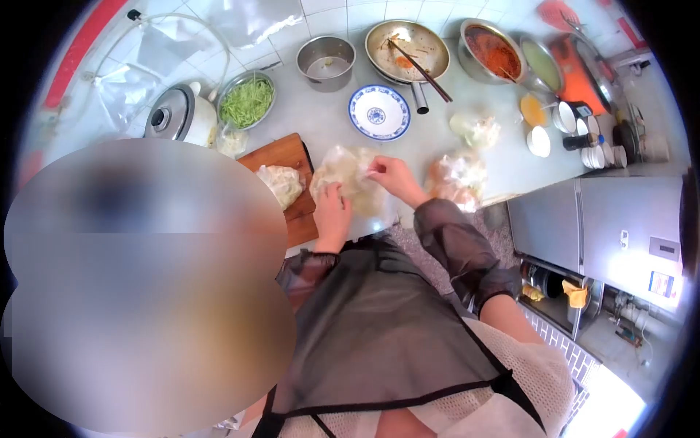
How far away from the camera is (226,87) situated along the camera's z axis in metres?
0.510

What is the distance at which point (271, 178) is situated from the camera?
52.0 cm

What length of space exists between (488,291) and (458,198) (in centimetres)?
28.8

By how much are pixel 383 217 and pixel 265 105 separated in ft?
1.550

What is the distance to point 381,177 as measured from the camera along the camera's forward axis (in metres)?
0.443

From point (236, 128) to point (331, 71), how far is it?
1.108 ft

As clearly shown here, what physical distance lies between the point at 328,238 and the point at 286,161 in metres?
0.276

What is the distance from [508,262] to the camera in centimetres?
141.7

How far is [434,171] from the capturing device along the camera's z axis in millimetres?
568

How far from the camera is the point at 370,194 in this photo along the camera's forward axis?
1.860ft

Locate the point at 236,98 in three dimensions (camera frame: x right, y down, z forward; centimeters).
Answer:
(-36.5, -38.2, 53.1)

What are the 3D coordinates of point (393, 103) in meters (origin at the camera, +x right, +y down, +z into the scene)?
(0.103, -0.341, 0.561)

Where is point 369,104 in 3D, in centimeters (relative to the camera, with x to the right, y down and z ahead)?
(3.5, -34.0, 57.3)

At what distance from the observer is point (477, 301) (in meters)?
0.334

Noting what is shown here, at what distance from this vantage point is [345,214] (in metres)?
0.463

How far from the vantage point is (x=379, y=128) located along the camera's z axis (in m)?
0.572

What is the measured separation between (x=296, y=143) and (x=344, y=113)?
15.6 centimetres
